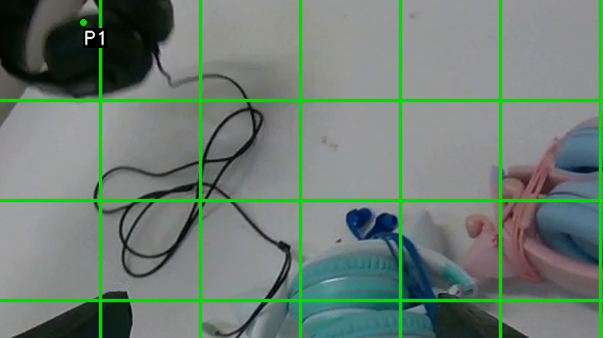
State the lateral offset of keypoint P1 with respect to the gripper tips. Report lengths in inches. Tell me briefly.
Estimate: 6.6 inches left.
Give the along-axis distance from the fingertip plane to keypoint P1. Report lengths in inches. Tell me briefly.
Close to 12.4 inches.
